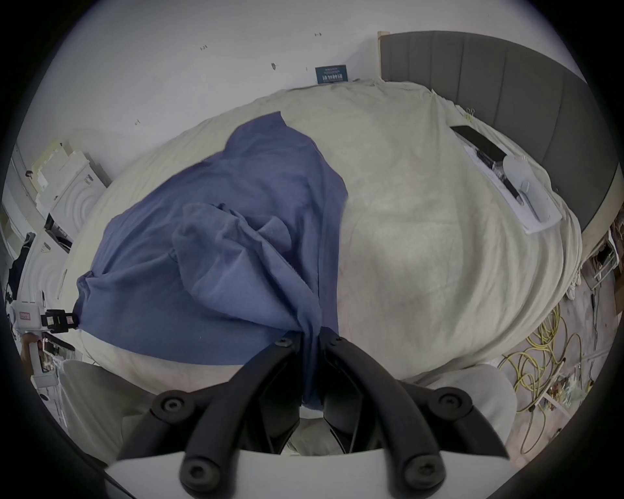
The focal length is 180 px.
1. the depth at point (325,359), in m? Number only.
0.077
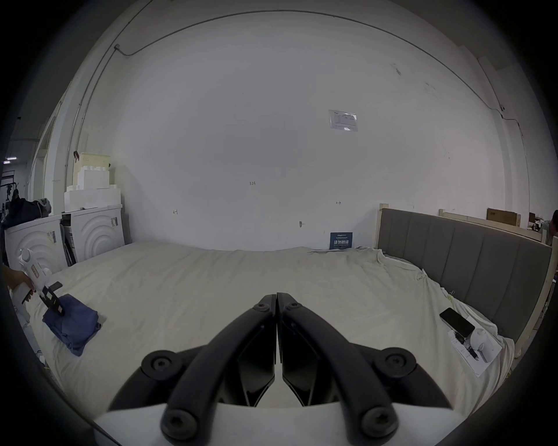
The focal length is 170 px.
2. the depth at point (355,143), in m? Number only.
1.061
